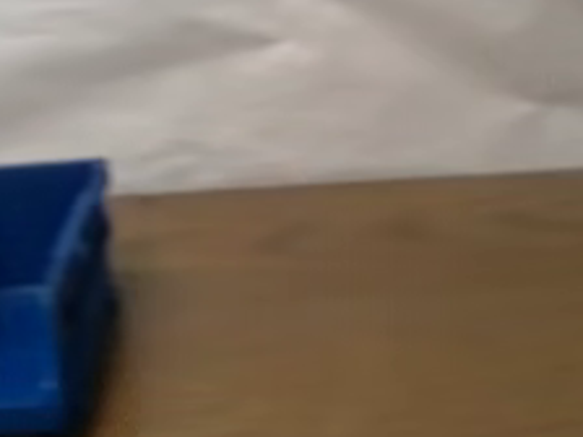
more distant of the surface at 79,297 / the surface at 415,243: The surface at 415,243.
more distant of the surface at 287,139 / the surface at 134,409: The surface at 287,139.
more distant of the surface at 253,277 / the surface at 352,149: The surface at 352,149.
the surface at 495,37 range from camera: 22.6in.
